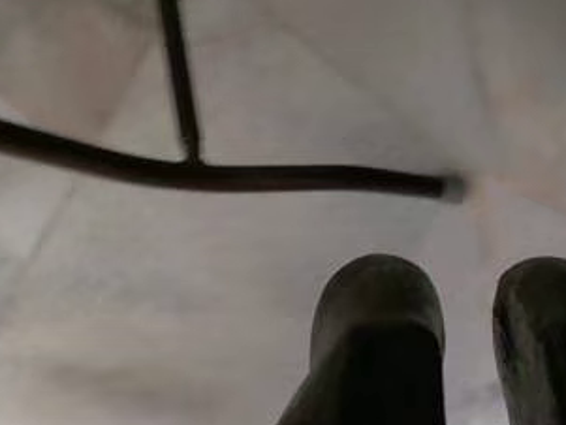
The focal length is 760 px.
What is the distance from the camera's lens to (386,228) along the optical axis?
0.68 metres

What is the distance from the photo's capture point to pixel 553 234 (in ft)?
2.13

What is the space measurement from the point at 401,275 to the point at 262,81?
0.68 meters

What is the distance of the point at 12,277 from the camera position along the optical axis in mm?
744

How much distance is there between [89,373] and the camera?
2.302ft

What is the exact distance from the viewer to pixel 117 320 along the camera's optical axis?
70.9 centimetres

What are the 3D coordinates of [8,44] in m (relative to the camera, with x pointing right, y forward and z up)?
(-0.280, 0.855, 0.172)

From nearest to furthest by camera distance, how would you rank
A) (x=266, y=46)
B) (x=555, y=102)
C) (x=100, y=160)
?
(x=100, y=160), (x=555, y=102), (x=266, y=46)

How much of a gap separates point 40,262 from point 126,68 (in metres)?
0.21

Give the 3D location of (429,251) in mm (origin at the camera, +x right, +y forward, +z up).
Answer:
(131, 667, -35)

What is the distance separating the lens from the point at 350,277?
0.10 m

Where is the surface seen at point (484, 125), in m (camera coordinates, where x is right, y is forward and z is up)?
(0.187, 0.693, 0.081)

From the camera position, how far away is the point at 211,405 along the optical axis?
0.67 m

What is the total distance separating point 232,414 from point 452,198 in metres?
0.28

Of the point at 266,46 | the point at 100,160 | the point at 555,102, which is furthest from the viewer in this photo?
the point at 266,46

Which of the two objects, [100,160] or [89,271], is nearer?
[100,160]

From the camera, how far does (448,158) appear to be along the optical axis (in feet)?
2.26

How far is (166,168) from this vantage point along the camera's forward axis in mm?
566

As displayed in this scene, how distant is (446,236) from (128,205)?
298mm

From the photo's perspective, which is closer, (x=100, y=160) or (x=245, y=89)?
(x=100, y=160)

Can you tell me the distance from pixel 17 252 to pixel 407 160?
1.225 feet

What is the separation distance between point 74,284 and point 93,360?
0.239 ft
